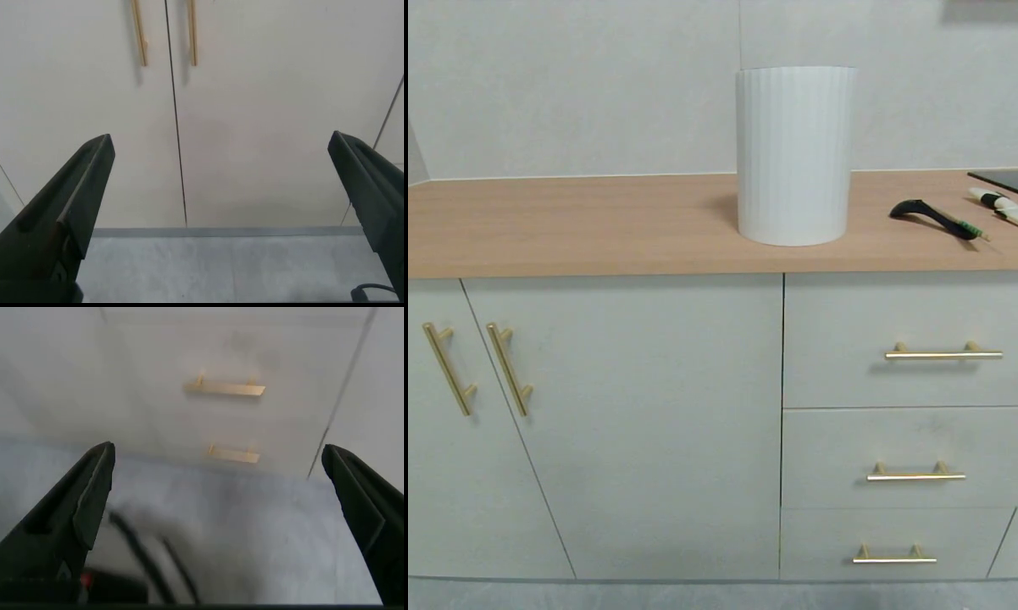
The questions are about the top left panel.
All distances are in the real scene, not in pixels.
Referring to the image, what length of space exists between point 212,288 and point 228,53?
0.573m

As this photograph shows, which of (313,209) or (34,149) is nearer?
(34,149)

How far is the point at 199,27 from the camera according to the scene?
0.456m

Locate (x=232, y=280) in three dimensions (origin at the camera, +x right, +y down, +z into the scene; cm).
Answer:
(7.9, 33.7, 74.6)

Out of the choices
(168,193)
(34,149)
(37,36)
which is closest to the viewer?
(37,36)

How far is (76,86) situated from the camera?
0.514 m

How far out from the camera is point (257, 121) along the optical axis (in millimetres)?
564

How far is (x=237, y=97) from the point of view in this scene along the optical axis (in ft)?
1.746

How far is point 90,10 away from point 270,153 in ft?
1.381

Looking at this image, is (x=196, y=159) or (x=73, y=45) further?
(x=196, y=159)

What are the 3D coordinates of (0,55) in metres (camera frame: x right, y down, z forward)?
(-0.336, -0.160, 0.480)

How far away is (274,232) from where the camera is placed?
0.830 m

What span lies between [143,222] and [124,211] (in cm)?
6.0

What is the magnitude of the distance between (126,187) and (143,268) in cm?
25.6

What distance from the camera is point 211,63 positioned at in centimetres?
49.3

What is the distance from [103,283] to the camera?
748mm

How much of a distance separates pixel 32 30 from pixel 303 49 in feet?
1.428

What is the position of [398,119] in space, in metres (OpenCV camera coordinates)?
(0.386, -0.062, 0.564)

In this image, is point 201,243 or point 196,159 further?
point 201,243

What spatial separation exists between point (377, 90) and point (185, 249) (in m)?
0.605

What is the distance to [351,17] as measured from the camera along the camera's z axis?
449 millimetres

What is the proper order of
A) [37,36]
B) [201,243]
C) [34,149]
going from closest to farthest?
[37,36]
[34,149]
[201,243]

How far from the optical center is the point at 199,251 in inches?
31.75
